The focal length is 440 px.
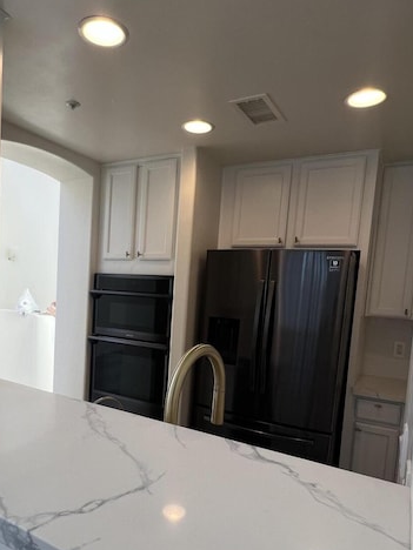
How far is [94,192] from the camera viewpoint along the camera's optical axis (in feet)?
10.6

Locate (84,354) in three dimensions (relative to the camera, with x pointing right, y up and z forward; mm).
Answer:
(-924, -607, 3152)

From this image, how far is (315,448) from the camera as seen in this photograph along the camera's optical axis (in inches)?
98.8

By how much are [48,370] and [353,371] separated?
280 cm

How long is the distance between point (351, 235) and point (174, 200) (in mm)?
1137

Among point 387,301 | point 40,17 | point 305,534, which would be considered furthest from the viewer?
point 387,301

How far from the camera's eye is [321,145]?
2.82m

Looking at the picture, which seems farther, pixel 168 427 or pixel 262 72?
pixel 262 72

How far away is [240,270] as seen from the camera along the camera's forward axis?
9.29 ft

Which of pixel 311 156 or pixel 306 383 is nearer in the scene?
pixel 306 383

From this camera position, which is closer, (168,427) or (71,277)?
(168,427)

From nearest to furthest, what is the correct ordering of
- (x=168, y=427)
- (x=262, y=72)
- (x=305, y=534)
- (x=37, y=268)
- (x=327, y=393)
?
(x=305, y=534) < (x=168, y=427) < (x=262, y=72) < (x=327, y=393) < (x=37, y=268)

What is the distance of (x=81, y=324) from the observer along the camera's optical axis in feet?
10.5

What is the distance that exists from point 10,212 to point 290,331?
3854 mm

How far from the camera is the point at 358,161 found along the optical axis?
115 inches

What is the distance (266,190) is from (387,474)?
196 cm

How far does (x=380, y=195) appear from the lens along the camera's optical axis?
308 cm

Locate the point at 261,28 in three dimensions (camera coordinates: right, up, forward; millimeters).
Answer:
(169, 808, 1631)

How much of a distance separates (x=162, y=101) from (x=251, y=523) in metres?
2.06

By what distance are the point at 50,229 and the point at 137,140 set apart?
280 centimetres

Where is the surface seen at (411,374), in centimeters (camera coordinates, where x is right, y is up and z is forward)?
(57, -29, 131)

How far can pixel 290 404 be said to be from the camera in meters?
2.58

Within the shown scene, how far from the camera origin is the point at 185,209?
2.98 m
